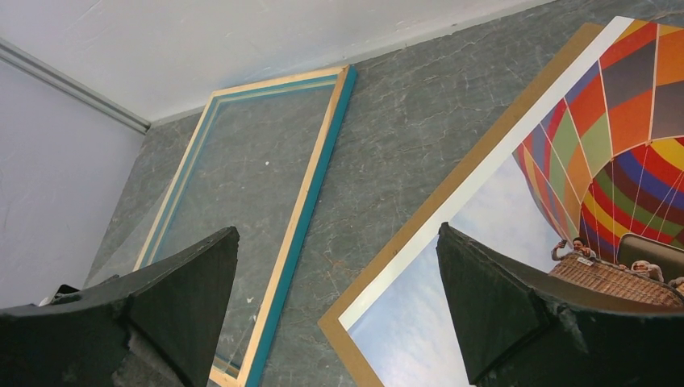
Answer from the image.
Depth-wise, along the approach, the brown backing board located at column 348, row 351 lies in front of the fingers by 1.5 cm.
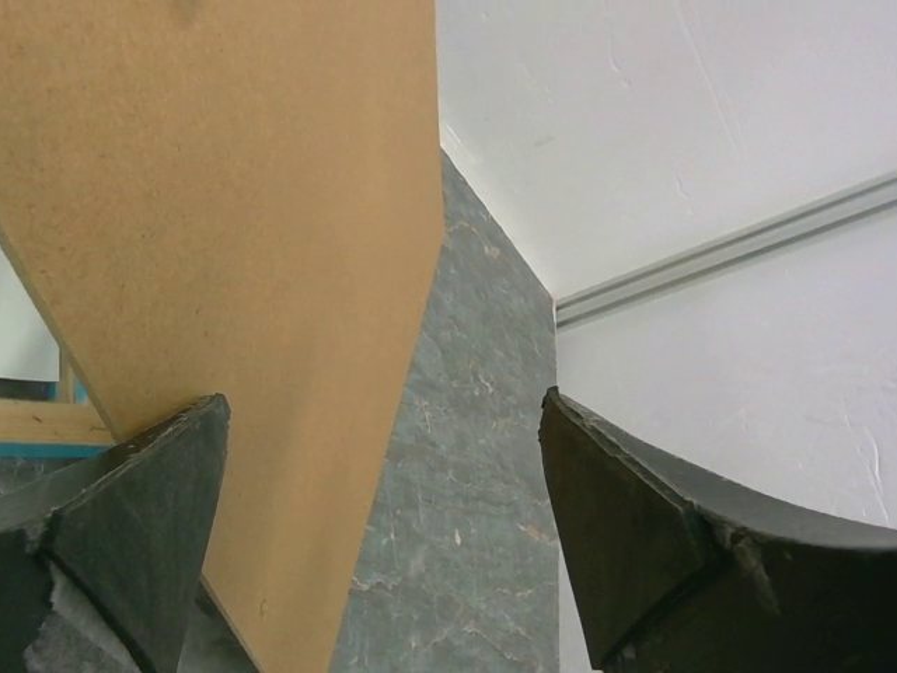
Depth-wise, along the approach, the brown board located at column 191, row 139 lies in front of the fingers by 3.9 cm.
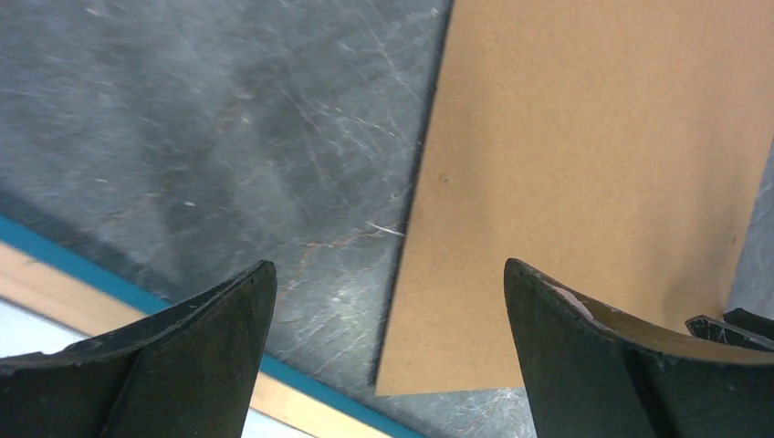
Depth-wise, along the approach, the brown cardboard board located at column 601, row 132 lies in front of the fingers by 10.7 cm.
